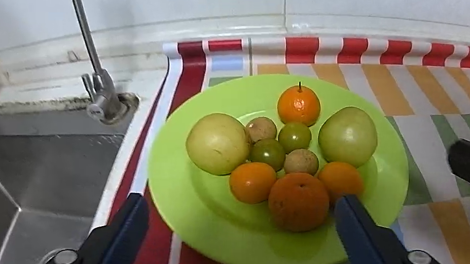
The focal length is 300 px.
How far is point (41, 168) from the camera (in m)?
0.373
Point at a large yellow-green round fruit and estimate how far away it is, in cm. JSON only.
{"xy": [216, 142], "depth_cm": 22.6}
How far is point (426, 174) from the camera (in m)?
0.238
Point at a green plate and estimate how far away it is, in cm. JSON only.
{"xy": [235, 234], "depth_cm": 19.8}
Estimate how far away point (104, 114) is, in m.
0.344
